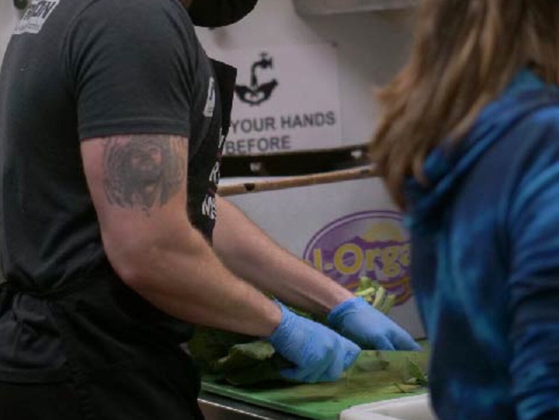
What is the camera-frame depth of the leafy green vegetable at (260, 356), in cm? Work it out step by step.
Edges: (196, 363), (394, 301)
True size parallel to the image plane ~ 36.3 cm
Size in the image = sqrt((394 - 196)**2 + (363 - 301)**2) = 207 px
Focal length ~ 1440 px
Distance = focal length * true size / size in the image = 1440 * 36.3 / 207 = 252.5 cm
